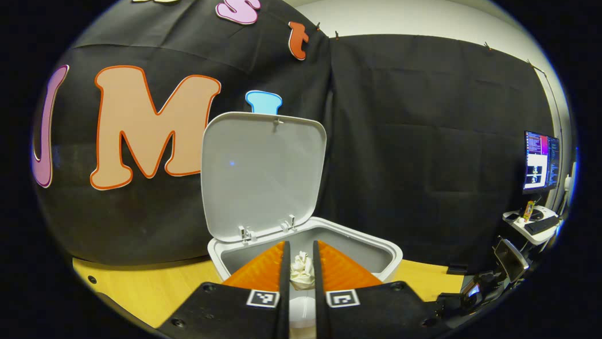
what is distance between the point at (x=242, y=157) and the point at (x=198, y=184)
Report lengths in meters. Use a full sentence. The segment joining the point at (x=242, y=157) and the point at (x=198, y=184) has a length of 0.293 meters.
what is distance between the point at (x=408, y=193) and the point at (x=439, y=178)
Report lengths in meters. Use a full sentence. The segment joining the point at (x=408, y=193) and the point at (x=439, y=178) has a length of 0.200 meters.
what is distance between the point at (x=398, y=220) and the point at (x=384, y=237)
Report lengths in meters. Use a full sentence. The segment joining the point at (x=398, y=220) and the point at (x=384, y=237) has a length of 0.128 meters.
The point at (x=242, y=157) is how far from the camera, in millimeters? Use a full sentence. Relative to the camera, the point at (x=242, y=157) sits at a depth of 202 millimeters.
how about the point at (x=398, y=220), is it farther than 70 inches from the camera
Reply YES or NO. NO
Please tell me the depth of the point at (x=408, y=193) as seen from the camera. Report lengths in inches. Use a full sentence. Seen from the camera, the point at (x=408, y=193) lies at a depth of 29.3 inches.
